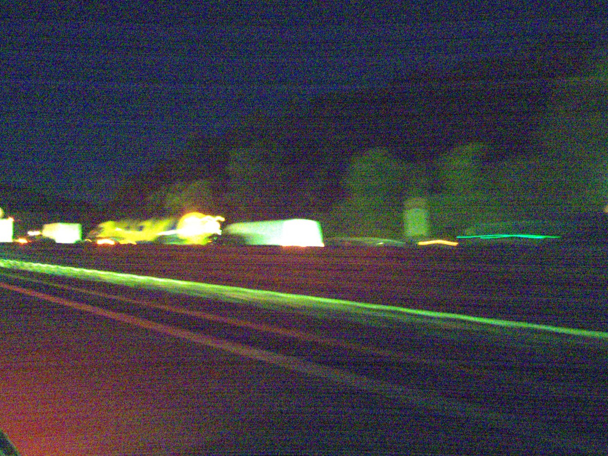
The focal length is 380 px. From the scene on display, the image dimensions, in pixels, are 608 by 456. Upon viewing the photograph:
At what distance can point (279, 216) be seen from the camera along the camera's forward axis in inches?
2882

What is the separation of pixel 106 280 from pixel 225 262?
5.78 metres

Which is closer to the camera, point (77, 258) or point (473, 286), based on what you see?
point (473, 286)

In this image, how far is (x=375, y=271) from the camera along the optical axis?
5273 mm

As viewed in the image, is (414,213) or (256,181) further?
(256,181)

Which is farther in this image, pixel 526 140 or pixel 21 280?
pixel 526 140

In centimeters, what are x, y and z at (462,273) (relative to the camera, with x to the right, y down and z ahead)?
(187, 53, 464)

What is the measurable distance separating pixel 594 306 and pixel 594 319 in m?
0.12

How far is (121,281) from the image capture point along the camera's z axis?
11273 millimetres

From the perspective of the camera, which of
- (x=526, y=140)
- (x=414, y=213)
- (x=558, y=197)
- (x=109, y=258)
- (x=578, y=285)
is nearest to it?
(x=578, y=285)

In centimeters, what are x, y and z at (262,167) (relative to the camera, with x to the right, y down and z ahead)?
(-758, -1070, 6836)

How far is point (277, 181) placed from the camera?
73.0 m

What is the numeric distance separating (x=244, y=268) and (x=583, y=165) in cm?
2462

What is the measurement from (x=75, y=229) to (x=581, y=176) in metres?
48.1

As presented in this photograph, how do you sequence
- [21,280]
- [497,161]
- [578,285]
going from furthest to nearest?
[497,161], [21,280], [578,285]

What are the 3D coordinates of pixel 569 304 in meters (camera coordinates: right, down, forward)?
(2.67, 0.75, 4.04)

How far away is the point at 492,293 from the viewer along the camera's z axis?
441cm

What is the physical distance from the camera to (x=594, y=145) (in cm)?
2293

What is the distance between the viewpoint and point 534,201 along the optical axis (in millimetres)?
26968

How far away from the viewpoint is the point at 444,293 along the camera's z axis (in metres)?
4.68

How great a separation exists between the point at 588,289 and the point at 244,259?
15.5 ft

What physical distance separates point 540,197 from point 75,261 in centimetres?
2970

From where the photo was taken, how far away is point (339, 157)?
67469 mm
